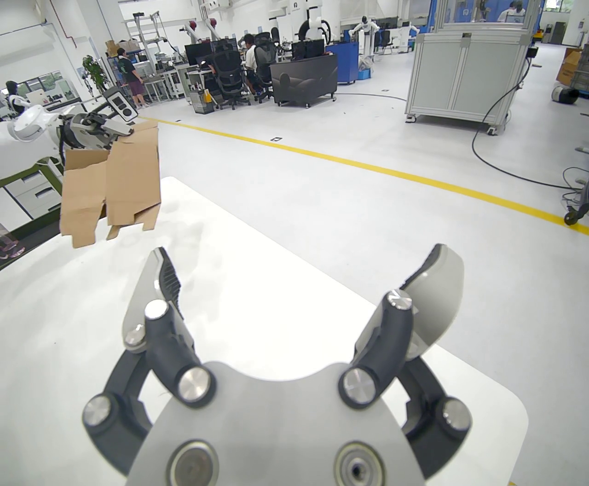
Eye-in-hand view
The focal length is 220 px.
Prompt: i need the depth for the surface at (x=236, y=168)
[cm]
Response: 214.3cm

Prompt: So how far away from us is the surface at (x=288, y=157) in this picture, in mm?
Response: 2166mm

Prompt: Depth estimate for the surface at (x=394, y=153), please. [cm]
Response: 197.7cm

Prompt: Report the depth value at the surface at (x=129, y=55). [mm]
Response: 4005mm

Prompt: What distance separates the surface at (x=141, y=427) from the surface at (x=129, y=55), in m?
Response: 6.106m

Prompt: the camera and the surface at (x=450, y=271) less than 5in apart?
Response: yes

